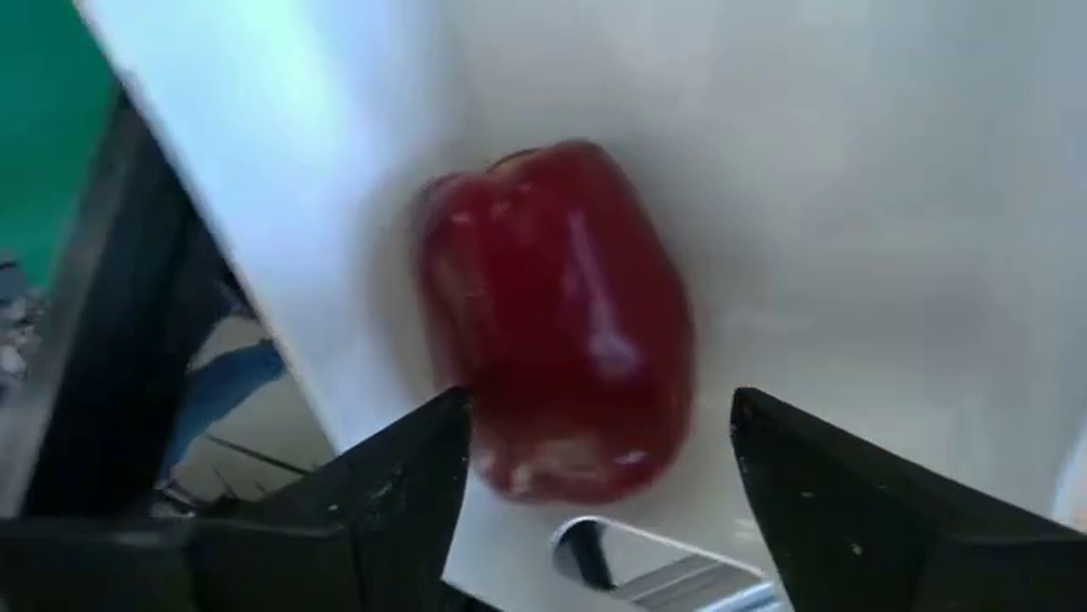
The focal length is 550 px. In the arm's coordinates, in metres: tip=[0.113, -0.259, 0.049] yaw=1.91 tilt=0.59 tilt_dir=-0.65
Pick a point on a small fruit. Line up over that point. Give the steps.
Small fruit: at (561, 323)
Where the gripper would land: (605, 398)
Gap right in the picture: about -0.011 m
Gap up in the picture: about 0.013 m
Picture right, in the arm's axes = (cos(yaw), sin(yaw)) = (cos(1.91), sin(1.91)) = (-0.333, 0.943)
Picture up, in the arm's axes = (-sin(yaw), cos(yaw)) = (-0.943, -0.333)
Move = gap right * picture right + gap up * picture up = -0.011 * (-0.333, 0.943) + 0.013 * (-0.943, -0.333) = (-0.009, -0.015) m
Goal = tip + move = (0.113, -0.259) + (-0.009, -0.015) = (0.104, -0.274) m
Length of the move = sqrt((-0.009)^2 + (-0.015)^2) = 0.017 m
Lined up already (within 0.02 m)? 0.017 < 0.02, so yes
